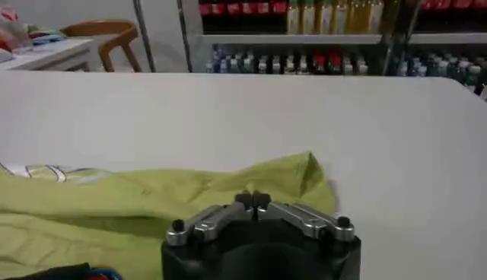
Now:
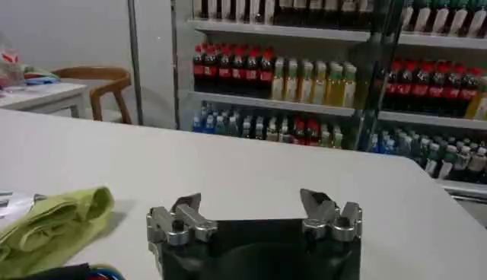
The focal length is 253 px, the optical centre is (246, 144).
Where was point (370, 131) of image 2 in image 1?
[400, 59]
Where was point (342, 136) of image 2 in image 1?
[367, 68]
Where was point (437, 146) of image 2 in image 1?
[479, 68]
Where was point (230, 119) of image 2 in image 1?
[245, 61]
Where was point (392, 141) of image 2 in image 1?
[424, 68]
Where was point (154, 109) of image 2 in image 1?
[166, 60]
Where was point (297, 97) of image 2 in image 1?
[316, 27]
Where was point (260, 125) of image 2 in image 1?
[277, 65]
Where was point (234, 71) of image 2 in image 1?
[244, 5]
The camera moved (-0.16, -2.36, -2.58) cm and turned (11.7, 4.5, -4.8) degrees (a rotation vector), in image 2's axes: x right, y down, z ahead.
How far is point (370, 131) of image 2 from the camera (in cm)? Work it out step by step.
Same point in image 1: (400, 59)
Lens distortion: small
With the camera's turn undone = (400, 59) rotated by (-11.7, -4.5, 4.8) degrees = (372, 127)
Shift in y = 127 - 131 = -4 px, too small to triangulate
Depth by eye ≈ 119.9 cm
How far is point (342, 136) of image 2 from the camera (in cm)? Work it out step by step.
Same point in image 1: (367, 68)
Lens distortion: small
With the camera's turn undone = (367, 68) rotated by (-11.7, -4.5, 4.8) degrees = (343, 132)
Shift in y = 132 - 136 = -4 px, too small to triangulate
Depth by eye ≈ 133.9 cm
